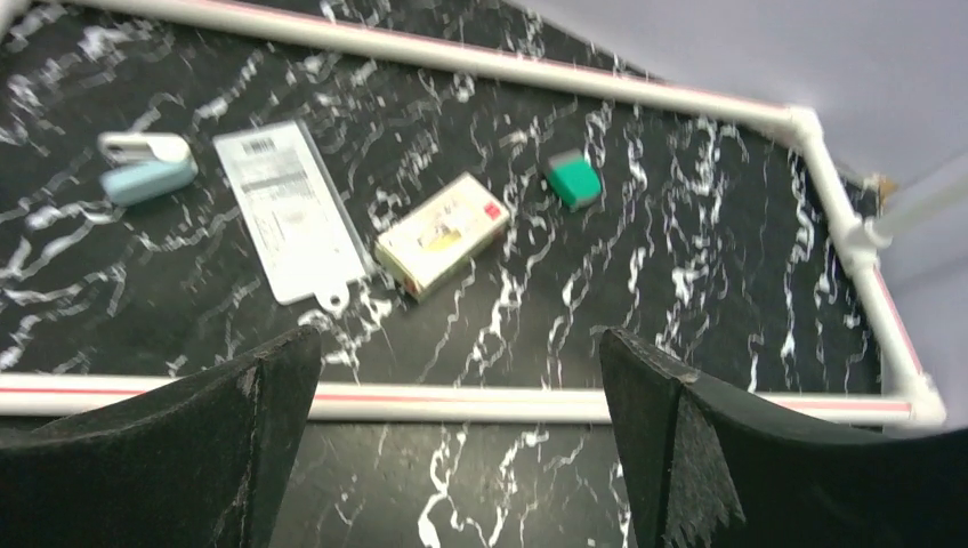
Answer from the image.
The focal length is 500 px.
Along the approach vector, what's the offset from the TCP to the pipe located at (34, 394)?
About 6.2 centimetres.
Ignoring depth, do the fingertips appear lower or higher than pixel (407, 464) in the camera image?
Higher.
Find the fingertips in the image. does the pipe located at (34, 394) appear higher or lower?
Lower.
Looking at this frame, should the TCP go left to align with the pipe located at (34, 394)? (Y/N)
Y.
